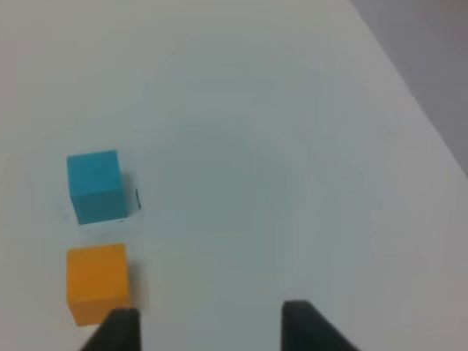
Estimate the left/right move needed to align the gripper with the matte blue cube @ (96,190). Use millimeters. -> Left 63 mm
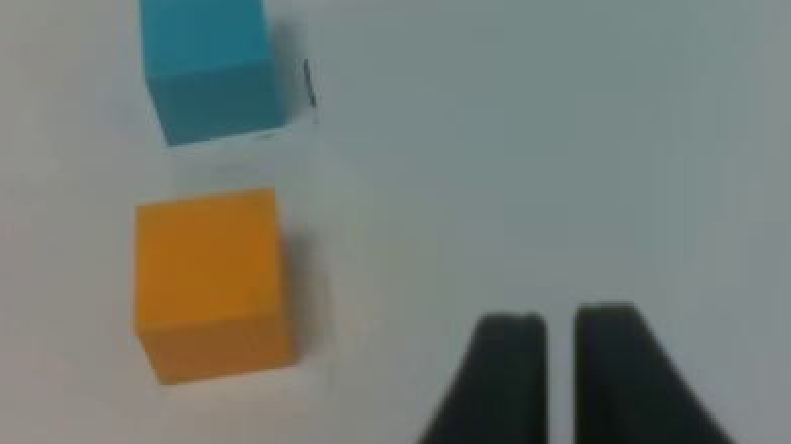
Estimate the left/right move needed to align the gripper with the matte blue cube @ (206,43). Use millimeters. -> Left 92 mm
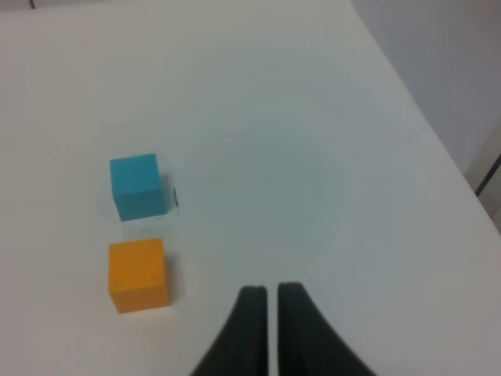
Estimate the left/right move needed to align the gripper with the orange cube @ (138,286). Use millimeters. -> Left 80 mm
